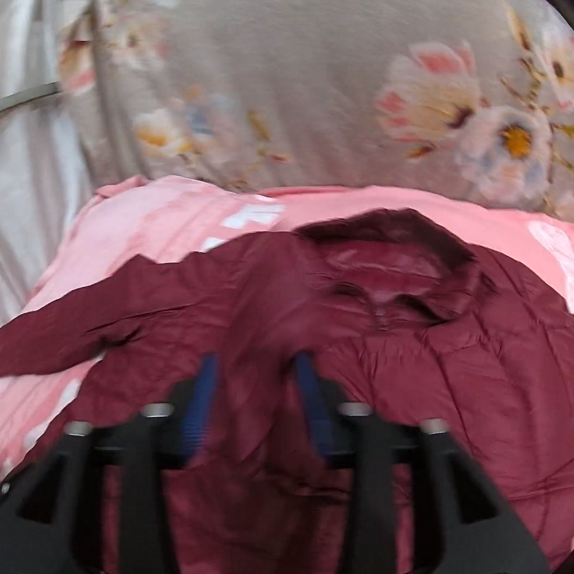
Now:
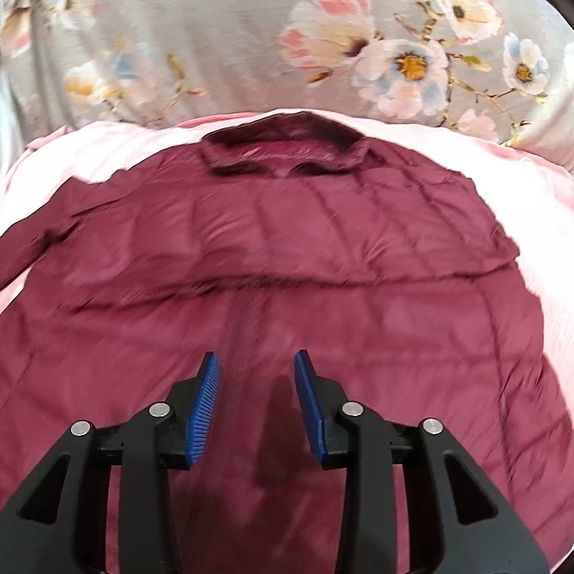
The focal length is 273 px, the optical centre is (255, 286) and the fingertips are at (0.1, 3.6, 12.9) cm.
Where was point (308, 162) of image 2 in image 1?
[415, 297]
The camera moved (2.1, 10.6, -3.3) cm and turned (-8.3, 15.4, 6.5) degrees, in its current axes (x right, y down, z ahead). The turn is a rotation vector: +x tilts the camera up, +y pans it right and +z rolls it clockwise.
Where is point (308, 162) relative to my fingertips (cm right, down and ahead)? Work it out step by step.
Same point in image 1: (415, 297)
Lens distortion: too large to triangulate
Depth by eye ~ 30.6 cm
Right of the camera ~ 6.5 cm
Down from the camera ~ -15.2 cm
Offset = (right, down, depth) - fingertips = (6.5, -15.2, 30.6) - (0.1, 3.6, 12.9) = (6.4, -18.8, 17.7) cm
If I closed now, would that point be between the fingertips? no
